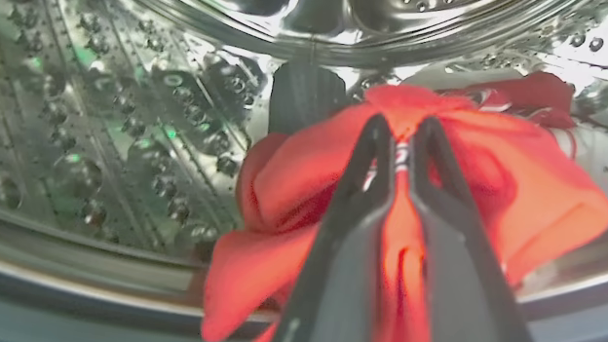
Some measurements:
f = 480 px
<question>Find the depth of the spot at x=105, y=262. [centimeters] Tell me briefly.</question>
<answer>Maybe 19.4 cm.</answer>
<question>What's the distance from my viewpoint to the spot at x=99, y=286 in centimeters? Tell me briefly.</question>
<answer>18.7 cm or so.</answer>
<question>Distance of the spot at x=119, y=291 from the lens in centimeters? Tell me briefly.</question>
<answer>The depth is 19.1 cm.</answer>
